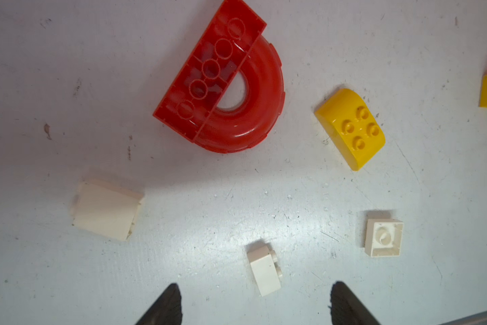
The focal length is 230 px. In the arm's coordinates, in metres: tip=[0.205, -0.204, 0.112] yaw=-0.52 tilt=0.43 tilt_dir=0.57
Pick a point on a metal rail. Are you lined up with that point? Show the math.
Metal rail: at (453, 324)
Going straight down, the gripper lands at: (228, 221)
Error right in the image ≈ 0.248 m
Error up in the image ≈ -0.127 m
Image right, in the arm's axes = (cos(yaw), sin(yaw)) = (cos(-0.52), sin(-0.52)) = (0.868, -0.497)
Image up, in the arm's axes = (-sin(yaw), cos(yaw)) = (0.497, 0.868)
Move = error right · image right + error up · image up = 0.248 · (0.868, -0.497) + (-0.127) · (0.497, 0.868) = (0.152, -0.233) m
Goal = tip + move = (0.205, -0.204) + (0.152, -0.233) = (0.357, -0.437) m
Distance to move = √(0.152² + (-0.233)²) = 0.278 m
Lined up (within 0.02 m)? 0.278 ≥ 0.02, so no
